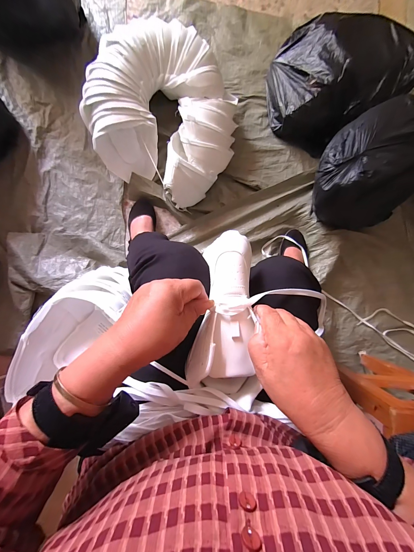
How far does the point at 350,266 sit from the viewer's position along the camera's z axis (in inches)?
32.92

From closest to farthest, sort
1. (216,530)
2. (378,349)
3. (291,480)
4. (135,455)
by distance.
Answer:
(216,530)
(291,480)
(135,455)
(378,349)

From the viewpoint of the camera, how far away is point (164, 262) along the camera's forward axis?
346 millimetres

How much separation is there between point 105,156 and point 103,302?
21.81 inches

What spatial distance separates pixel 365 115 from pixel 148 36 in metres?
0.671

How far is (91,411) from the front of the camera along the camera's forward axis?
0.753 feet

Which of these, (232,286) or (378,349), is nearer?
(232,286)

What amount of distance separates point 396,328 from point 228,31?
128.6cm

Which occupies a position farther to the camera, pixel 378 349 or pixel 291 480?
pixel 378 349

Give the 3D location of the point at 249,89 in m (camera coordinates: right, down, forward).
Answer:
(0.159, -0.702, 0.884)

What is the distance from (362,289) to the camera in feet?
2.747

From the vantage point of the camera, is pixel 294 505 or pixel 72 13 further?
pixel 72 13

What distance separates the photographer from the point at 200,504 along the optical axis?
172mm

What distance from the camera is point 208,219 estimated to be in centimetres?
82.5

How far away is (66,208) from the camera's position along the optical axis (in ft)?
2.650

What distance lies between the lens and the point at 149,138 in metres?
0.755

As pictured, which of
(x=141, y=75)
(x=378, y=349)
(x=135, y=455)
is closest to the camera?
(x=135, y=455)

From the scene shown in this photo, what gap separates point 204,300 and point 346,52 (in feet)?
2.923

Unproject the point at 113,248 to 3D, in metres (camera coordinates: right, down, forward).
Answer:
(-0.320, -0.096, 0.806)

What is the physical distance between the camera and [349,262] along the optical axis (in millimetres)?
837

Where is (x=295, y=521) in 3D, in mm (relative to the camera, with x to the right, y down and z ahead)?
(61, 169, 162)

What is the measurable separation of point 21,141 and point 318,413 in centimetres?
111.9

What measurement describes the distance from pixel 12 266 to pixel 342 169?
3.319ft
